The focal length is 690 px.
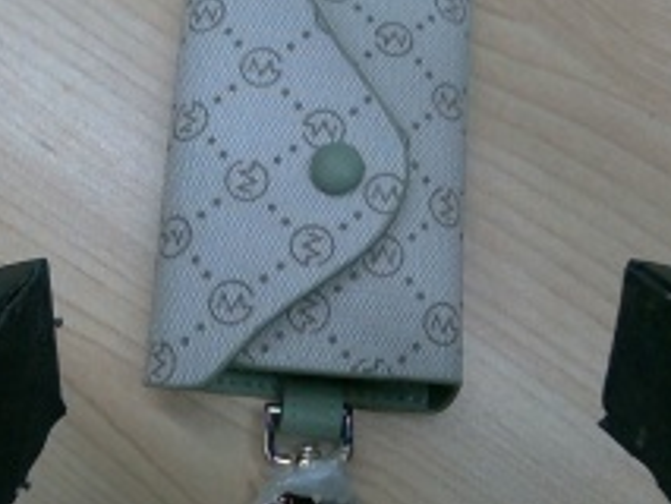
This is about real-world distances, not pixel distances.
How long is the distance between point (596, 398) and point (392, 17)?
97mm

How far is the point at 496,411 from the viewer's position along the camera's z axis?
6.14 inches

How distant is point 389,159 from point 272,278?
0.033m

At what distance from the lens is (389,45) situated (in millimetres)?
148

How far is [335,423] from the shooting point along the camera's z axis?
13.9 cm

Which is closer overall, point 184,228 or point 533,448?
point 184,228

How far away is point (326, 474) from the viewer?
13.5cm

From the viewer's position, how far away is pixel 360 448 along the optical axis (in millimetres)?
149

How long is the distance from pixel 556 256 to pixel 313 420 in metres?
0.071

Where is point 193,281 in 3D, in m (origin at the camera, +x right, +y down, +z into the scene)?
(-0.027, 0.006, 0.126)

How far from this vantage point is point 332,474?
0.445 feet

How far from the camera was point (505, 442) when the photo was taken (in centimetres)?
15.5

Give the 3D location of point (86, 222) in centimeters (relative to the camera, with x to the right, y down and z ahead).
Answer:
(-5.5, -0.7, 14.7)

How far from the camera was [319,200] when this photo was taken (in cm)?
13.2

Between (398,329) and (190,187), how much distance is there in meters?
0.049

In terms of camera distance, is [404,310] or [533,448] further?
[533,448]

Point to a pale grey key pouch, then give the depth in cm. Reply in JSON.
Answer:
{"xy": [316, 168], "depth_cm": 13.2}

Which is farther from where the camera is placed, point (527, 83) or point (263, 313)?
point (527, 83)
